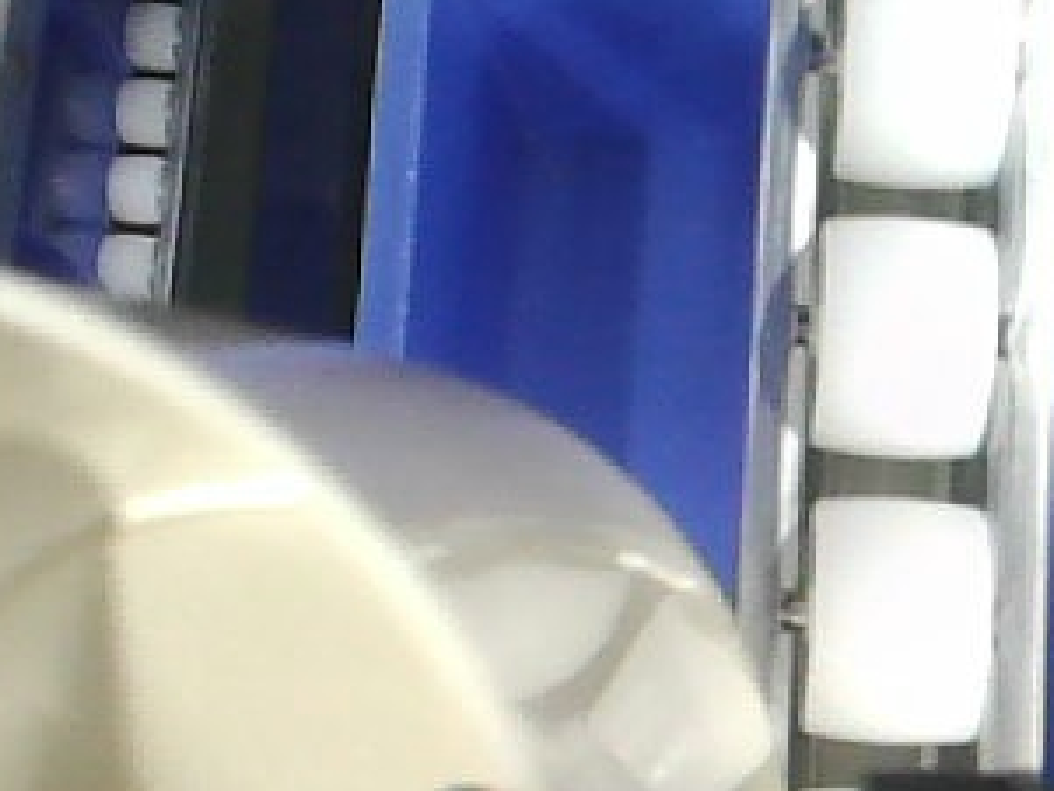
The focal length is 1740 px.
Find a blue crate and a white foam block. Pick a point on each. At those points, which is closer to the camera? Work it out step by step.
Blue crate: pixel (569, 138), depth ≈ 72.1 cm
White foam block: pixel (933, 15), depth ≈ 22.2 cm
Depths: 22.2 < 72.1
Closer to the camera: white foam block
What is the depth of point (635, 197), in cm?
73.5
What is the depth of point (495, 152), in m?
0.69
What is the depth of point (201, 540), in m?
0.17
